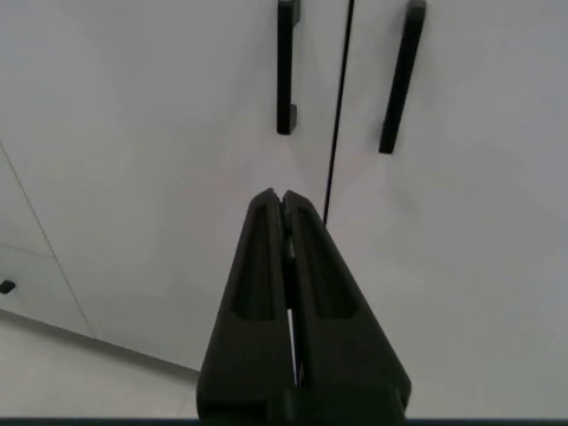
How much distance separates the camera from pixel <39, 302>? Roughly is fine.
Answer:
approximately 62 cm
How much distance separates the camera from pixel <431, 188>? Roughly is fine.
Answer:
approximately 29 cm
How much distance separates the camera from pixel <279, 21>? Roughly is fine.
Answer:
approximately 24 cm
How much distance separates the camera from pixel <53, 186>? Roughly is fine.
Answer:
approximately 41 cm
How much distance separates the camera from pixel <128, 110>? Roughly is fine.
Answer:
approximately 32 cm
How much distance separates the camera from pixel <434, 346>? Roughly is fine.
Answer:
approximately 41 cm
